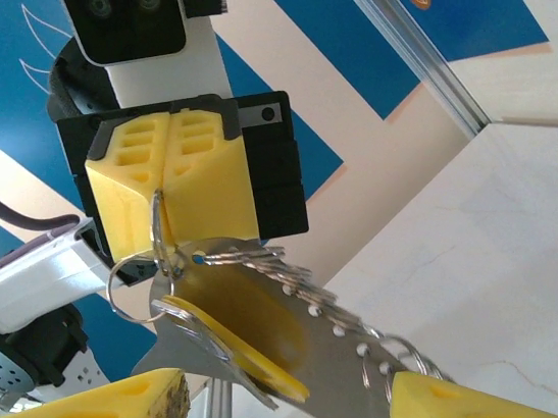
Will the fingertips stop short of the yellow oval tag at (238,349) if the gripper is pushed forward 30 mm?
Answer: No.
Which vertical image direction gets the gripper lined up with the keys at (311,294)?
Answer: Up.
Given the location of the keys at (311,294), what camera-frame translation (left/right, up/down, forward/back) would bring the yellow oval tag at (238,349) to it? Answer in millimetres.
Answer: Right by 20 mm; up by 14 mm; forward by 4 mm.
